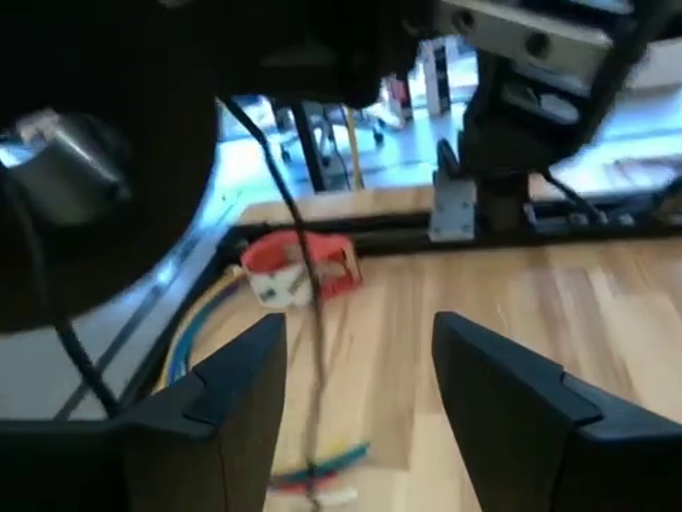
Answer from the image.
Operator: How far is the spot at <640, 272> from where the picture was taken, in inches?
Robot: approx. 18.1 inches
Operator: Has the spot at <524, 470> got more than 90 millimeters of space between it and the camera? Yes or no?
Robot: no
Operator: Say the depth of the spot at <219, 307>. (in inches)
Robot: approx. 22.0 inches
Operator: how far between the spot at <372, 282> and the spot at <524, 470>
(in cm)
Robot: approx. 46.7 centimeters
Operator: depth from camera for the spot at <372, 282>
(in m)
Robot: approx. 0.535 meters
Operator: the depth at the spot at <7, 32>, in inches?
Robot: approx. 2.7 inches
